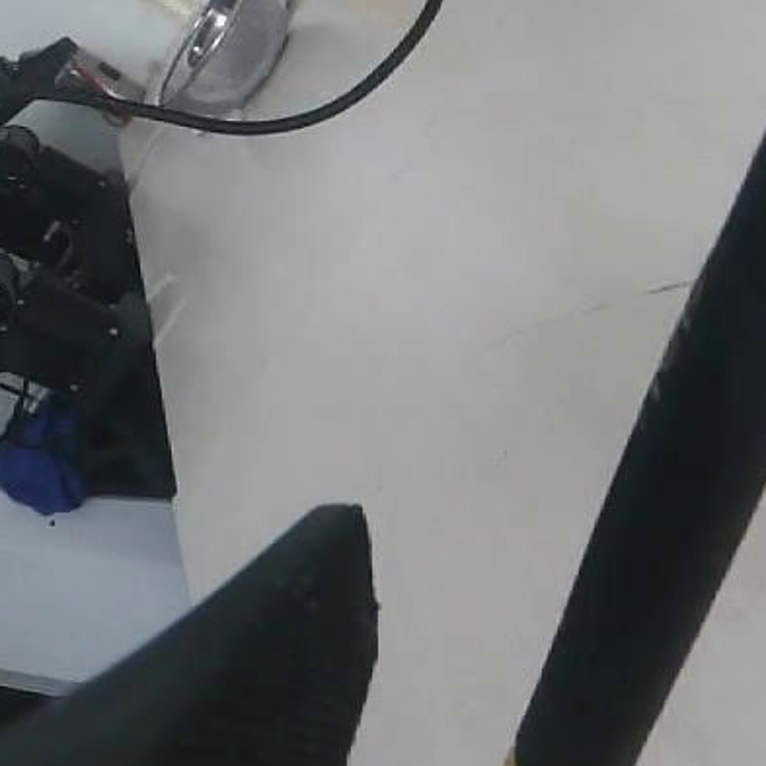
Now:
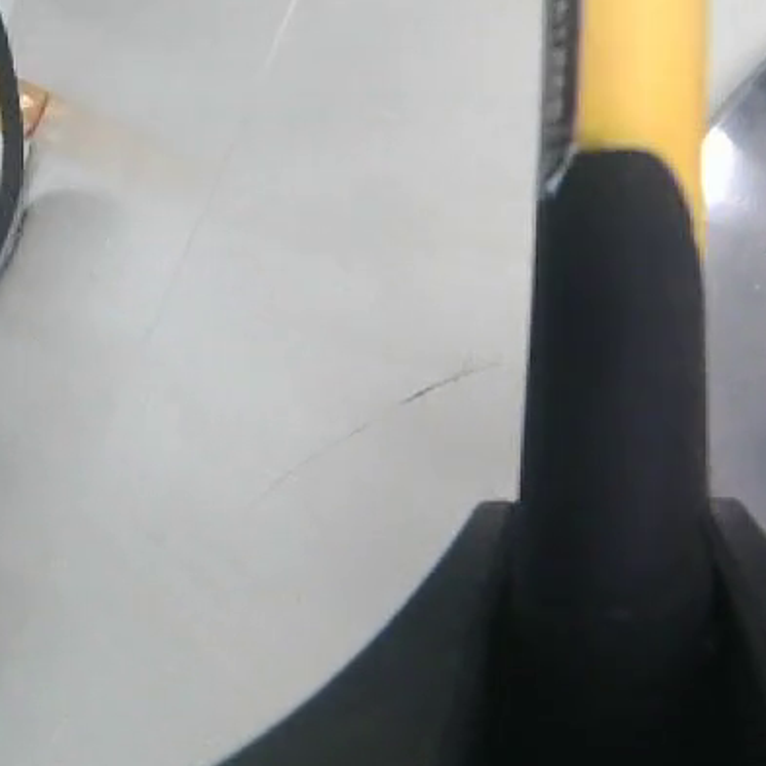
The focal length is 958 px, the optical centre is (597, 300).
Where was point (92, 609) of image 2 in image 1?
[300, 408]
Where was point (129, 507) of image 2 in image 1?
[350, 326]
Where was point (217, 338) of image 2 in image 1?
[462, 189]
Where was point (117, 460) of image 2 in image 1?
[345, 282]
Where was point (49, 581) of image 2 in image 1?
[262, 374]
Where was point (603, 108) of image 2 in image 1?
moved
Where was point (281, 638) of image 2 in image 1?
[482, 480]
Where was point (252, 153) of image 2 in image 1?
[527, 19]
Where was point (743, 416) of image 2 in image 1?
out of view
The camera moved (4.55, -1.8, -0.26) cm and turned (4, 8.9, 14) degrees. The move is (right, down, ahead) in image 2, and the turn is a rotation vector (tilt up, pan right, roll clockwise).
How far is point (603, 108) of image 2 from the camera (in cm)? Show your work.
Same point in image 1: it moved, so can't triangulate
Estimated depth ≈ 10.6 cm
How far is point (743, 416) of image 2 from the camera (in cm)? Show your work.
Same point in image 1: out of view, so can't triangulate
Estimated depth ≈ 30.1 cm
